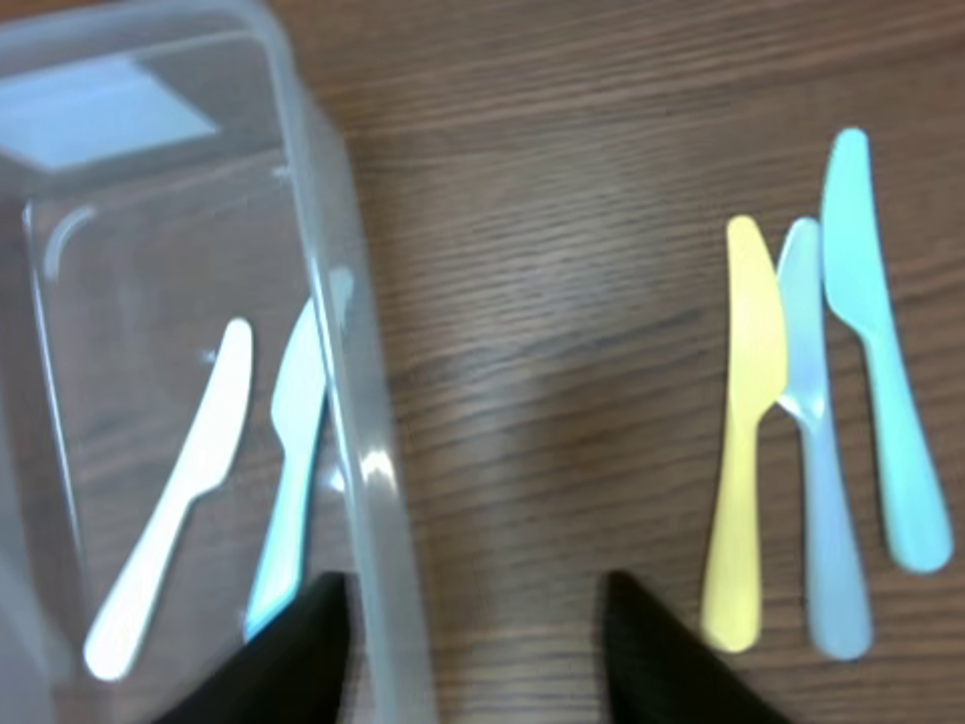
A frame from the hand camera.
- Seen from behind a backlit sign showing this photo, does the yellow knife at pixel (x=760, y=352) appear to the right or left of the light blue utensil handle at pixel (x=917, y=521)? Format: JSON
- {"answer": "right"}
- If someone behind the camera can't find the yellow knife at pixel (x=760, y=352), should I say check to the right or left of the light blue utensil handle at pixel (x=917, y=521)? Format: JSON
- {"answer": "left"}
